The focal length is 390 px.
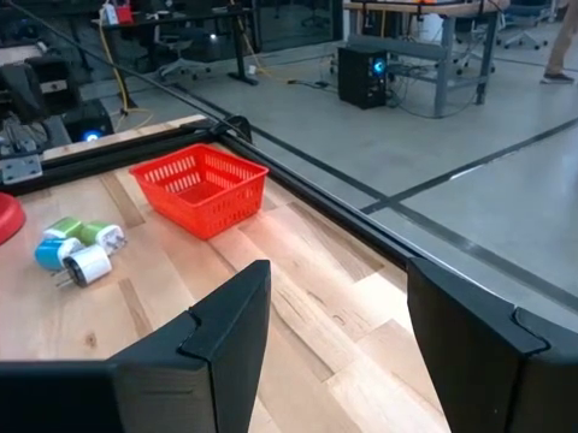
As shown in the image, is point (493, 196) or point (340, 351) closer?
point (340, 351)

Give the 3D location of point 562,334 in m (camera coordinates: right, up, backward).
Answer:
(0.045, -0.019, -0.061)

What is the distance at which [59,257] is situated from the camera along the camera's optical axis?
41.8 centimetres

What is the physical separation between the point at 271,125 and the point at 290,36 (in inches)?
102.96

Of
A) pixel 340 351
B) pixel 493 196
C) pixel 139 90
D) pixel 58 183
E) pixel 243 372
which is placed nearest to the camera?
pixel 243 372

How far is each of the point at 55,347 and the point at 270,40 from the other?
17.578ft

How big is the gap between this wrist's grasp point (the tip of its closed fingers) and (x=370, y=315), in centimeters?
25.3

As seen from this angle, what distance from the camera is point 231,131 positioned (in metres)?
0.710

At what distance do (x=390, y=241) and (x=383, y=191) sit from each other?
6.112 feet

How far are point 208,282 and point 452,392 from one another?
1.124 ft

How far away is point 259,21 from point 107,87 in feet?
6.615

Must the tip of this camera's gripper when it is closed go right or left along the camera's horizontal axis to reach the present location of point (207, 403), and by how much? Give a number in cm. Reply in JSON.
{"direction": "left", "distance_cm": 2.9}

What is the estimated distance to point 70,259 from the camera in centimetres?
40.1

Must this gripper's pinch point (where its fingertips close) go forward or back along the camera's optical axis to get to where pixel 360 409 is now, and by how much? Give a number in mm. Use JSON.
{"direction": "forward", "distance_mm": 164}

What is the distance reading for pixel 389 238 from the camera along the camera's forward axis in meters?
0.411

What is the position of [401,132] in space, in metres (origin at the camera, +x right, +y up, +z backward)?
(0.854, 0.633, -2.925)

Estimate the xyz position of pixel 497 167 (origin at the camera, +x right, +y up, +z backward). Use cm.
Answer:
(129.8, 30.3, -236.1)

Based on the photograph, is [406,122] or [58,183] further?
[406,122]

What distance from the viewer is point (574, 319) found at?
1347 mm

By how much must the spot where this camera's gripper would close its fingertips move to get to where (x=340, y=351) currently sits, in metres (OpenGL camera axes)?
(0.025, -0.091, -0.207)

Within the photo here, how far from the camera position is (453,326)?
7.7cm

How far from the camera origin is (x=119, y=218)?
0.521m

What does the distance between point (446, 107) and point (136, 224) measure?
3.362 metres

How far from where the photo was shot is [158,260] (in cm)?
43.8

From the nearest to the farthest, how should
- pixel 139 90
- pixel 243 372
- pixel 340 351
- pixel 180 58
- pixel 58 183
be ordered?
pixel 243 372, pixel 340 351, pixel 58 183, pixel 139 90, pixel 180 58

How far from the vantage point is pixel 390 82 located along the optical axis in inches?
135.34

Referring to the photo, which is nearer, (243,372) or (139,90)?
(243,372)
